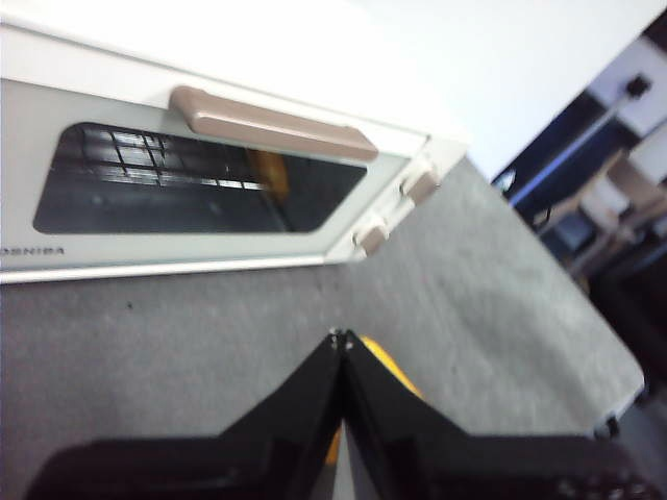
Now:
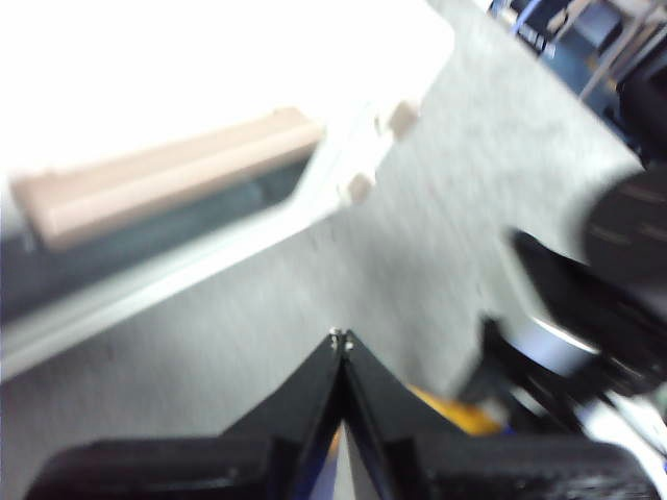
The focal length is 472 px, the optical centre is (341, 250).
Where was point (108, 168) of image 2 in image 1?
[238, 104]
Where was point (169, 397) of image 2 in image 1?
[172, 356]
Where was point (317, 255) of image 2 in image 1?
[321, 295]
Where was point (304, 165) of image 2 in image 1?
[342, 197]
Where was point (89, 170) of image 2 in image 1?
[226, 100]
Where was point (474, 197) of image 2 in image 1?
[459, 299]
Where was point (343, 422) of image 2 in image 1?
on the gripper
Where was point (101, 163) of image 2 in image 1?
[234, 100]
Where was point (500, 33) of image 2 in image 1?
[495, 195]
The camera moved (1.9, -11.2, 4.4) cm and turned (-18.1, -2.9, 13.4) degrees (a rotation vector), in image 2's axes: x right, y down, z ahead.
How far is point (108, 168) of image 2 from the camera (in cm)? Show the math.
In image 1: (238, 104)
Lens distortion: small
Without the rotation = (238, 104) rotated by (18.1, 2.9, -13.4) degrees = (194, -47)
Shift in y = -47 - 168 = -215 px
Pixels from centre = -47 - 250 = -297 px
Depth = (focal length * move down - pixels from centre * move ahead) / shift = (472 * (-11.2) - (-297) * 4.4) / (-215) = (-5286.4 - (-1306.8)) / (-215) = -3979.6 / (-215) = 18.5 cm
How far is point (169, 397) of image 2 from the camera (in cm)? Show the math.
In image 1: (172, 356)
Lens distortion: small
Without the rotation = (172, 356) rotated by (18.1, 2.9, -13.4) degrees = (214, 238)
Shift in y = 238 - 397 = -159 px
Pixels from centre = 238 - 250 = -12 px
Depth = (focal length * move down - pixels from centre * move ahead) / shift = (472 * (-11.2) - (-12) * 4.4) / (-159) = (-5286.4 - (-52.8)) / (-159) = -5233.6 / (-159) = 32.9 cm
